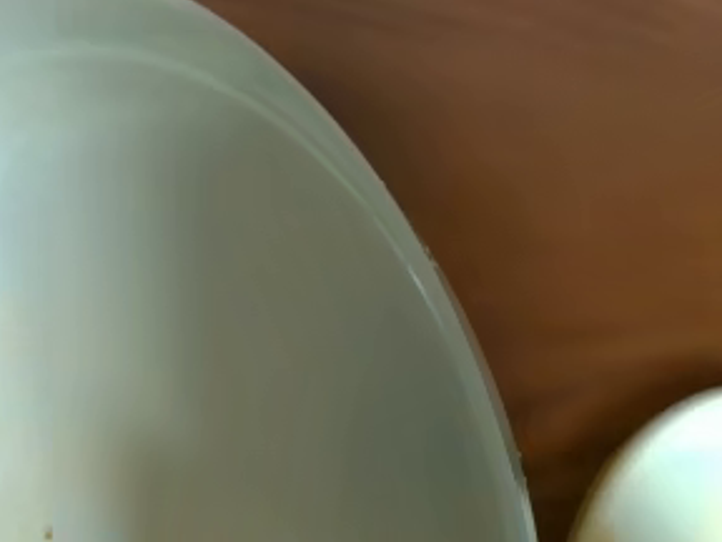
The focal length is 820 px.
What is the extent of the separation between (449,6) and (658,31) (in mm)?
107

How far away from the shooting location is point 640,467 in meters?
0.296

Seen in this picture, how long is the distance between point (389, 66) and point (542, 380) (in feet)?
0.461

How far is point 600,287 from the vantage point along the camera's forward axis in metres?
0.326

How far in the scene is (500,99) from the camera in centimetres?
34.7

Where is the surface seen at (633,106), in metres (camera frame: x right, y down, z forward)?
(0.125, -0.076, 0.363)

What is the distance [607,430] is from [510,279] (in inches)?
2.77

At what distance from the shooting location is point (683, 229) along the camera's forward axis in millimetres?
346

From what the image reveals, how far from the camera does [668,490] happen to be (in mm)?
298

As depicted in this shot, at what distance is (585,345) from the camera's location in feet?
1.032

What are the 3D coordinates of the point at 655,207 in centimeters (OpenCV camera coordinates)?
(13.0, -2.9, 34.7)

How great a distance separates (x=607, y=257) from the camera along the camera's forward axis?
0.332 meters

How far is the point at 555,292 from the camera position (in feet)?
1.049

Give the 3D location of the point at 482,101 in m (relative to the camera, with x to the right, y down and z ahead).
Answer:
(0.052, -0.071, 0.344)

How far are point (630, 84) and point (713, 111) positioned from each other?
4.6 cm

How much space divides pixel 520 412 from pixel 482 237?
0.071 m

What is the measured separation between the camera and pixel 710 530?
295 mm

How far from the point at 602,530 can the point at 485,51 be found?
20.5cm
